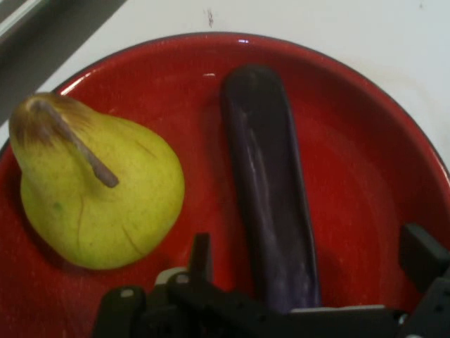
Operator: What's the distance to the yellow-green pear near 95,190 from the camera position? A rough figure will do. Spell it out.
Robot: Seventeen centimetres.
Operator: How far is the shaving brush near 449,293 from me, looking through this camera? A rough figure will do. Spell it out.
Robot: Not in this picture.
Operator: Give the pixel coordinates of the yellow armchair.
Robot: Yellow armchair not found.
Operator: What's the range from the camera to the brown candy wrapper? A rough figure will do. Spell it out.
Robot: Not in the image.
